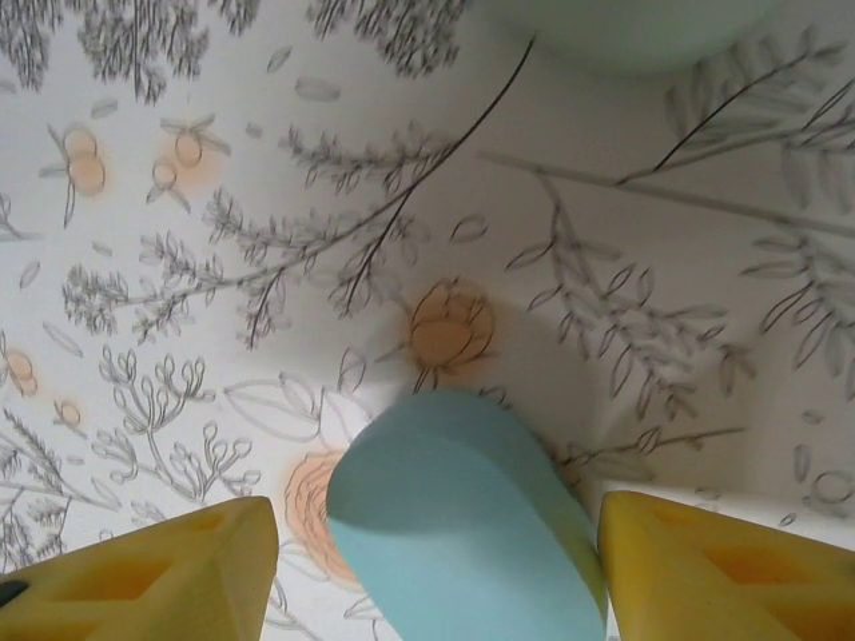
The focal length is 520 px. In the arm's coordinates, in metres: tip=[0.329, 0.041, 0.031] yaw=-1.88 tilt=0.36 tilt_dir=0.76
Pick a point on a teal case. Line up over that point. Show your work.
Teal case: at (456, 521)
Spot straight below the gripper: (438, 518)
Offset right in the image ≈ 0.004 m
Offset up in the image ≈ 0.003 m
Image right, in the arm's axes = (cos(yaw), sin(yaw)) = (cos(-1.88), sin(-1.88)) = (-0.304, -0.953)
Image up, in the arm's axes = (-sin(yaw), cos(yaw)) = (0.953, -0.304)
Move = offset right * image right + offset up * image up = 0.004 * (-0.304, -0.953) + 0.003 * (0.953, -0.304) = (0.002, -0.005) m
Goal = tip + move = (0.329, 0.041) + (0.002, -0.005) = (0.331, 0.036) m
Length of the move = sqrt(0.002^2 + (-0.005)^2) = 0.005 m
Already lined up (within 0.02 m)? 0.005 < 0.02, so yes
